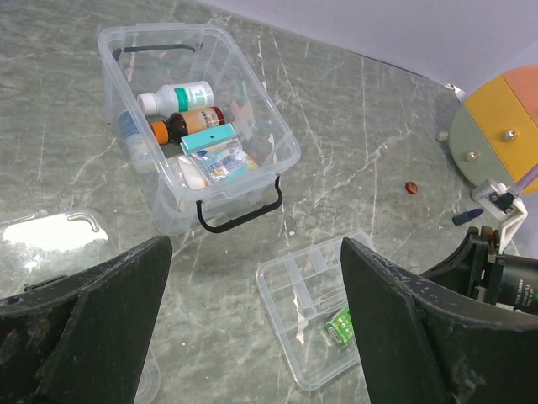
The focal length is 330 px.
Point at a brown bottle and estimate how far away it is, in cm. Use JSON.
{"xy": [181, 124], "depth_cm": 43.2}
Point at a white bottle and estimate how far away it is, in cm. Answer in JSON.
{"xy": [172, 98], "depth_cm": 44.5}
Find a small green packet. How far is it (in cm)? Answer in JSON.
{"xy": [339, 327], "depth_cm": 42.6}
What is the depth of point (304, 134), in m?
0.58
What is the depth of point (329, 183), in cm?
55.7
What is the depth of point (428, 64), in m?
0.85
